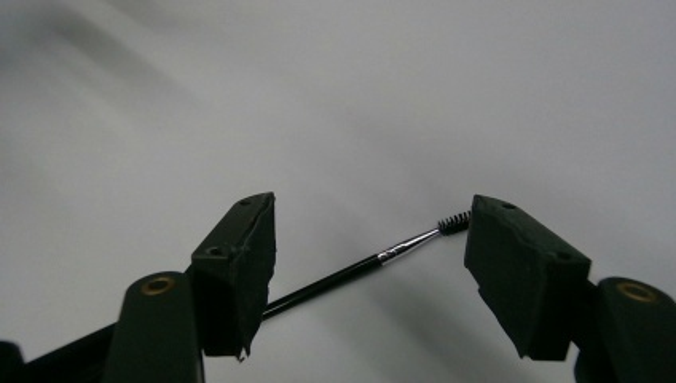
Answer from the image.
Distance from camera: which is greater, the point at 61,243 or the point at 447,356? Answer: the point at 61,243
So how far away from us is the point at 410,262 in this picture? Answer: 15.3 cm
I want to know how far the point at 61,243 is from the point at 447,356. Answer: 20.7 cm
